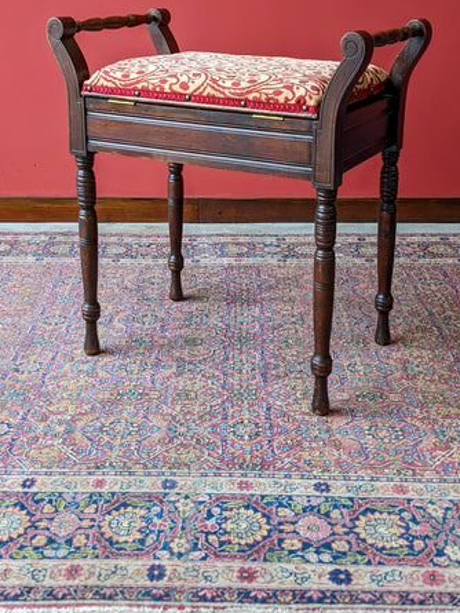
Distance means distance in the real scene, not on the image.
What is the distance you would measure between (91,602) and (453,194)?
231 centimetres

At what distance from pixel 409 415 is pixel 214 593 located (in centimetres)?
71

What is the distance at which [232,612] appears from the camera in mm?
1396

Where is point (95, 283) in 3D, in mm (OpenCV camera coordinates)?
(-335, -60, 2212)

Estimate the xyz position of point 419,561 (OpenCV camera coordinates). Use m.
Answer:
(0.31, 0.42, 1.50)

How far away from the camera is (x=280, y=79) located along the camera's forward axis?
182cm

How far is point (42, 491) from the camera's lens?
169 centimetres

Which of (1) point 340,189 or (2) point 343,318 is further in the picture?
(1) point 340,189

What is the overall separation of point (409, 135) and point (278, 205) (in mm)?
547

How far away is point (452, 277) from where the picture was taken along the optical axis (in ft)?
9.04

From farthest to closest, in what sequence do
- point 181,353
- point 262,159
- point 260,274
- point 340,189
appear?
point 340,189 > point 260,274 > point 181,353 > point 262,159

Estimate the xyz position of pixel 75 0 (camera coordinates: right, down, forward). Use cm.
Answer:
(-56, -109, 307)

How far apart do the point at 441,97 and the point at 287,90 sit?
155cm

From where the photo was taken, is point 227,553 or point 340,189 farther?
point 340,189

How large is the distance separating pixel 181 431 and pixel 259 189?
5.17ft

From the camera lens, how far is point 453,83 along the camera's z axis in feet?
10.3

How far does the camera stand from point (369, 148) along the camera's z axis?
2.02 metres

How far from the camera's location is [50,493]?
169 cm

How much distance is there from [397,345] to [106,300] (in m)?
0.85

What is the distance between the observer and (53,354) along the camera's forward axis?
2255 mm

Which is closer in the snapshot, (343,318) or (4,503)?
(4,503)

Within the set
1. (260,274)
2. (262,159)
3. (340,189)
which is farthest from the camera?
(340,189)

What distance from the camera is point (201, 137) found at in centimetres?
191
